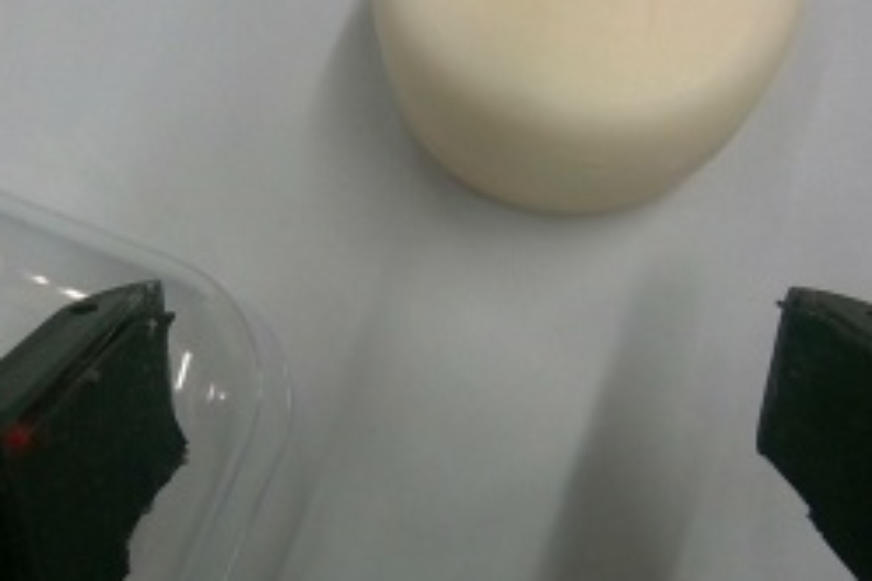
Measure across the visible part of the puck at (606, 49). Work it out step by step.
Actual size: about 5.8 cm
Endpoints: (379, 49), (786, 49)
Size in pixels = 786 - 379 = 407 px
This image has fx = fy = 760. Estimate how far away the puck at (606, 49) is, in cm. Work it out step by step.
Depth = focal length * actual size / size in pixels = 760 * 5.8 / 407 = 10.8 cm
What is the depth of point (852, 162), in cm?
13.6
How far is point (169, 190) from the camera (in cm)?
14.7
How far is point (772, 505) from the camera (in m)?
0.125
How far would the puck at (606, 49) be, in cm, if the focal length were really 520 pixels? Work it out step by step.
Depth = focal length * actual size / size in pixels = 520 * 5.8 / 407 = 7.4 cm
